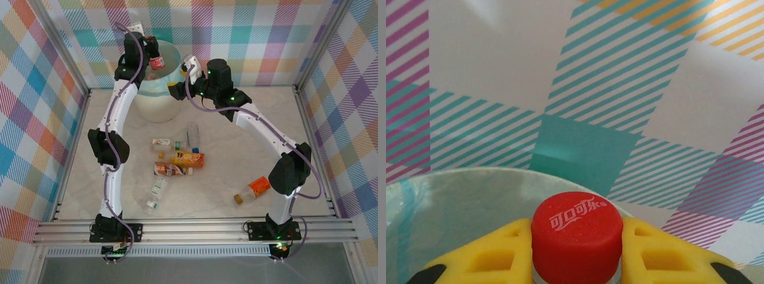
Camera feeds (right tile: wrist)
> From the camera's point of view, which is nearer: the red cap located at (577, 238) or pixel (477, 203)? Format: JSON
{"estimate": "red cap located at (577, 238)"}
> So which is further, pixel (558, 267) or pixel (434, 222)? Format: JSON
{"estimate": "pixel (434, 222)"}
> So which is further, pixel (417, 218) or pixel (637, 123)? Format: JSON
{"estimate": "pixel (637, 123)"}
> How far away from the viewer does pixel (756, 63) sit, in inches? Format: JSON
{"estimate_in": 7.8}
> Is pixel (555, 99) less than 4 inches out from the lens? Format: JSON
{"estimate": false}
> Between pixel (558, 267) and pixel (555, 99), how far is it, in inches? Format: JSON
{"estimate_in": 5.8}
